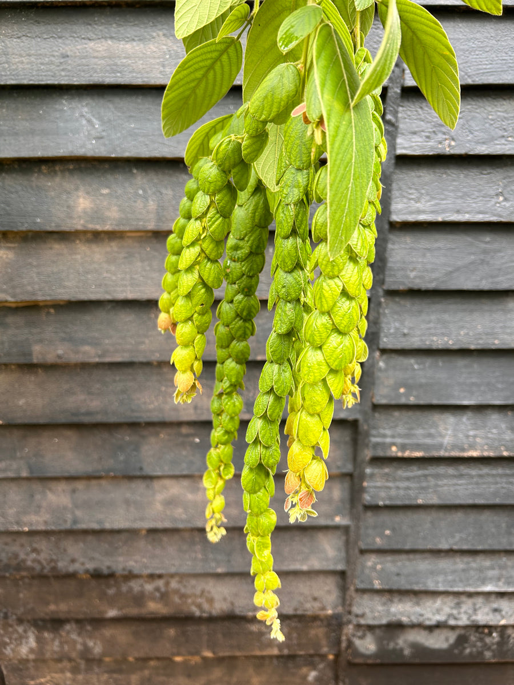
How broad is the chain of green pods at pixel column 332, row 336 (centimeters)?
2.8 cm

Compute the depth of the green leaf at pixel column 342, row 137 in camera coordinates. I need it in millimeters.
246 mm

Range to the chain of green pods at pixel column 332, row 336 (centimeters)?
25.7 cm

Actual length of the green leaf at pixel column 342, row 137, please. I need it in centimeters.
9.7 cm

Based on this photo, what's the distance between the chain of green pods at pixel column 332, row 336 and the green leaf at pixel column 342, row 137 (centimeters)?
8.7 cm

